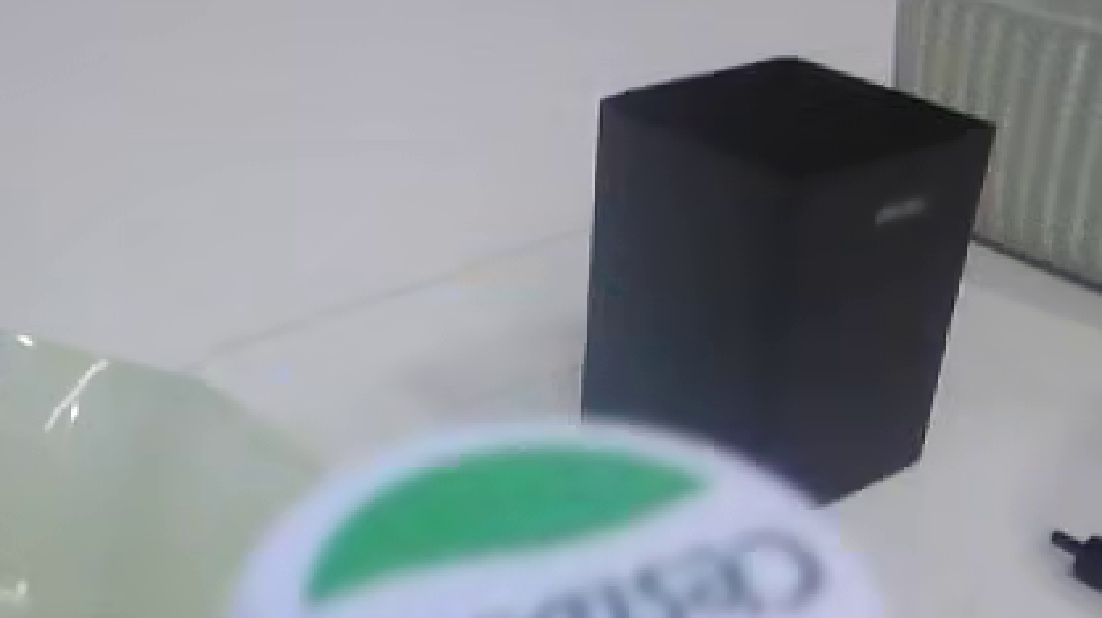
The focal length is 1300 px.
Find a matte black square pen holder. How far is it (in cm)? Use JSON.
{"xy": [786, 202], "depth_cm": 29.8}
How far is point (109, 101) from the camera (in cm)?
64.4
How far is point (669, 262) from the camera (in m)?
0.335
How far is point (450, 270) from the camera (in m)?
0.488
